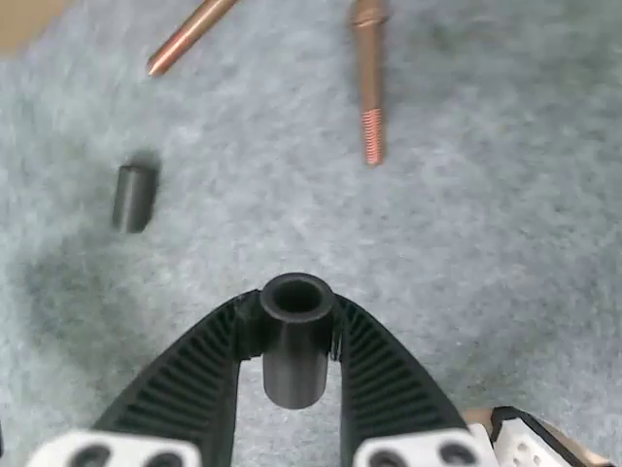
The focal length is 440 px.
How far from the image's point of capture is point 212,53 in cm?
22.1

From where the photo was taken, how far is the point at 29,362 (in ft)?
0.909

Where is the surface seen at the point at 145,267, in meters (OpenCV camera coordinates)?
(-0.092, 0.022, 0.253)

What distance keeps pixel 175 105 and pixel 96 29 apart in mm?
54

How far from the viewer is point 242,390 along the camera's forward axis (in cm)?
26.6

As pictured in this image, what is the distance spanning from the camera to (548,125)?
20.8cm

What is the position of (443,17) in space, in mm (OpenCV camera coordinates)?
(63, -96, 203)

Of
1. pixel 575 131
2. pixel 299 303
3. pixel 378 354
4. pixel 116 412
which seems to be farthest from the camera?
pixel 575 131

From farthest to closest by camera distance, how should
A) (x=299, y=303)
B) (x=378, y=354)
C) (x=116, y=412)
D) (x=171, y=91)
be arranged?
(x=171, y=91) > (x=299, y=303) > (x=378, y=354) > (x=116, y=412)

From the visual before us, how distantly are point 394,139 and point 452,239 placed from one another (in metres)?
0.059

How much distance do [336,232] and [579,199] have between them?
11.9 cm

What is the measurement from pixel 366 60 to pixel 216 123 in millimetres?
82

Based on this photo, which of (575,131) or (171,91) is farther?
(171,91)

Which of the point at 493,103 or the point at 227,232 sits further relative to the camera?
the point at 227,232

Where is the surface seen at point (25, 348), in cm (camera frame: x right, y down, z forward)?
(-17.4, 7.5, 27.5)

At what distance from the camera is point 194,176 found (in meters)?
0.237

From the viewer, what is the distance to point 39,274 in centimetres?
26.2

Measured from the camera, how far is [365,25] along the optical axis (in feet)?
0.648

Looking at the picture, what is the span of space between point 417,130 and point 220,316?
14.5 cm

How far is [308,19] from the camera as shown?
0.693 ft

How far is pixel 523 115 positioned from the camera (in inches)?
8.21

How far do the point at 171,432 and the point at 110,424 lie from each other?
1.1 cm

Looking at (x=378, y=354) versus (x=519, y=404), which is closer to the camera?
(x=378, y=354)
